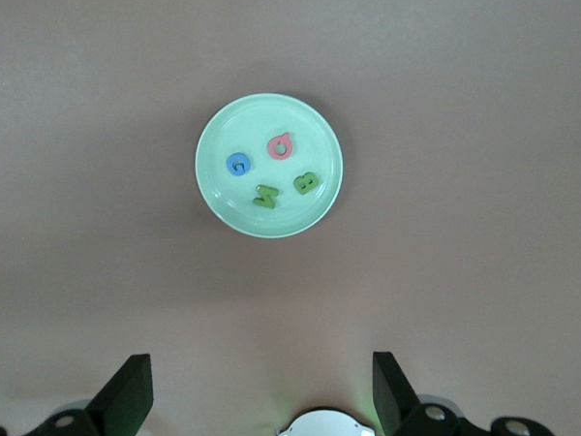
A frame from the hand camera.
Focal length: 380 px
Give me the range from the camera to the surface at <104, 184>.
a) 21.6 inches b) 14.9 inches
a

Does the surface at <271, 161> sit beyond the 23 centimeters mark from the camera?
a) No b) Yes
b

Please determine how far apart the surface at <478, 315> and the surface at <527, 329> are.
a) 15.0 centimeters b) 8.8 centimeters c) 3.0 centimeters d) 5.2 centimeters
b

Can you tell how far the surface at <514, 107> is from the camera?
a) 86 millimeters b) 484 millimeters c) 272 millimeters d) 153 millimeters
b

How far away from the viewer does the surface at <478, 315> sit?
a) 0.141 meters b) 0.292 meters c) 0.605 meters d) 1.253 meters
c

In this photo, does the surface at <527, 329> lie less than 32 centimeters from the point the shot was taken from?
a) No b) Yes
a

